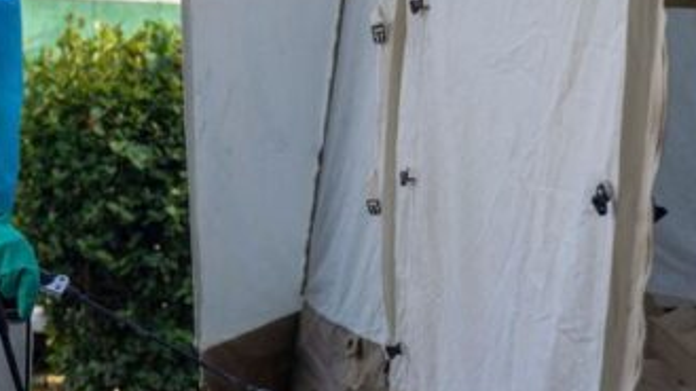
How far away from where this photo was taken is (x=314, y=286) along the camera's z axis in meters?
4.32

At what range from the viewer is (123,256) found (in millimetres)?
5648

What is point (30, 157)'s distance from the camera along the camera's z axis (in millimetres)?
5707

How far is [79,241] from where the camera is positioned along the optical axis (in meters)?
5.55

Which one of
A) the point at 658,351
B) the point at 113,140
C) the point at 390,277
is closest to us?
the point at 658,351

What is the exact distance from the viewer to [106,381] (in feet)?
18.5

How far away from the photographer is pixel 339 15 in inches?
168

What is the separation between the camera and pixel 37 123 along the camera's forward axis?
18.7 feet

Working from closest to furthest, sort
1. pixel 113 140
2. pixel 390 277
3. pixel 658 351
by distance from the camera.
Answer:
pixel 658 351, pixel 390 277, pixel 113 140

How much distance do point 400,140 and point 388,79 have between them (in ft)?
0.67

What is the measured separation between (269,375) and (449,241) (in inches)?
62.2

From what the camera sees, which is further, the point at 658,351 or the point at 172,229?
the point at 172,229

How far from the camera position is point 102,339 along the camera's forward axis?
5678 mm

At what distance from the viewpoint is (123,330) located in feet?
18.4

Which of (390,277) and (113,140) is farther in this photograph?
(113,140)

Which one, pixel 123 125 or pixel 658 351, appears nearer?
pixel 658 351

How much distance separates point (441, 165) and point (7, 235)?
1117 mm

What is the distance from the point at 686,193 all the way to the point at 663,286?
13.8 inches

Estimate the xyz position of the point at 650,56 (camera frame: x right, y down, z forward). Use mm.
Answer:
(513, -240, 2214)

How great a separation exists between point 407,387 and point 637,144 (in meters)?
1.23

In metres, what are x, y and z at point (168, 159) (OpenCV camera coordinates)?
(-0.82, -0.16, 5.69)

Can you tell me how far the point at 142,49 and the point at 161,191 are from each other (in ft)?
2.32

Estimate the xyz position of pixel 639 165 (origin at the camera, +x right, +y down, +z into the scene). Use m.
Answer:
(0.50, -0.05, 2.22)
